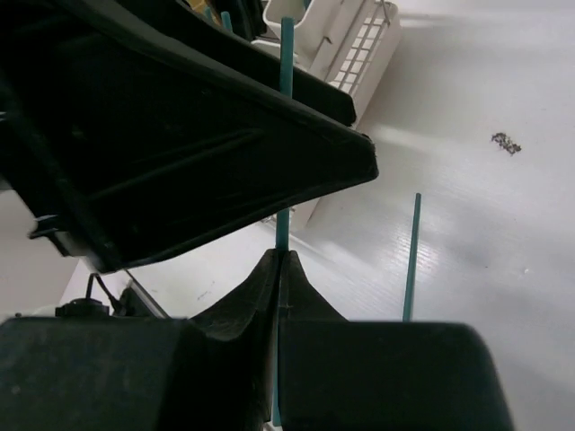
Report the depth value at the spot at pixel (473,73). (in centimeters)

roughly 37.2 cm

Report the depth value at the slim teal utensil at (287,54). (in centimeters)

roughly 12.8 cm

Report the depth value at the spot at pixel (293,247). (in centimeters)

roughly 44.7 cm

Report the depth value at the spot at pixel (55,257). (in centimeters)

roughly 69.9 cm

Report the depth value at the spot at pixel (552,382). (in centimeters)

roughly 27.4 cm

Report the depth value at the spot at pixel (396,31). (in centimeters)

roughly 40.4 cm

